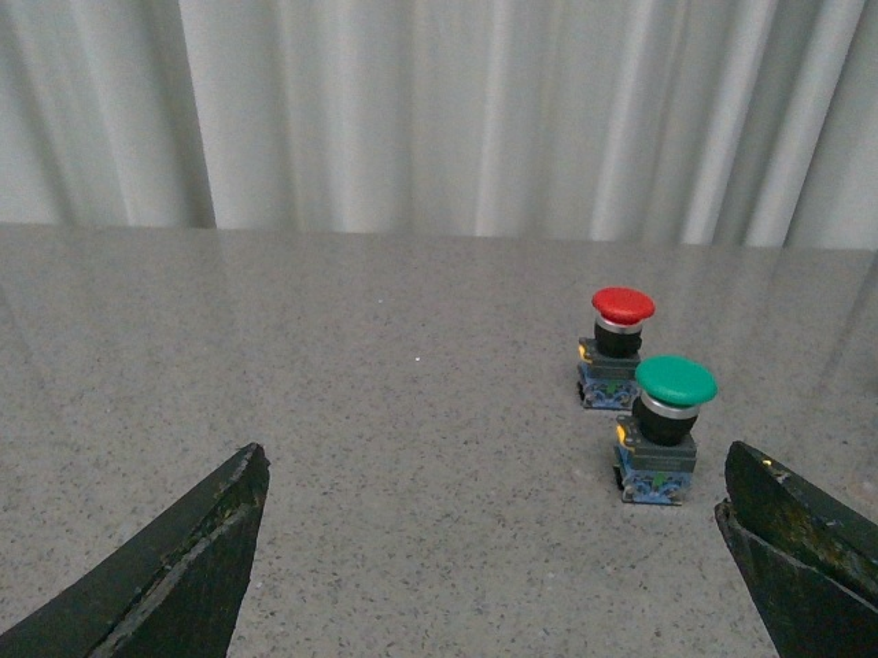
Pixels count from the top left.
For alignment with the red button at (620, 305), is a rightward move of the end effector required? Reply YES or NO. YES
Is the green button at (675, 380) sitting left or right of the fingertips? right
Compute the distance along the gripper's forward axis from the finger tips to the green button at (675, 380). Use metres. 0.14 metres
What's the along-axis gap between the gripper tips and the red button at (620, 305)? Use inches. 9 inches
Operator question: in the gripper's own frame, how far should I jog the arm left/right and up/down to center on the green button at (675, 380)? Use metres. 0.11 metres right and 0.08 metres down
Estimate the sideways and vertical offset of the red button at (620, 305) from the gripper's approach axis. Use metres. 0.10 metres right and 0.08 metres down
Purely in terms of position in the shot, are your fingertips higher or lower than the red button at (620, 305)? lower
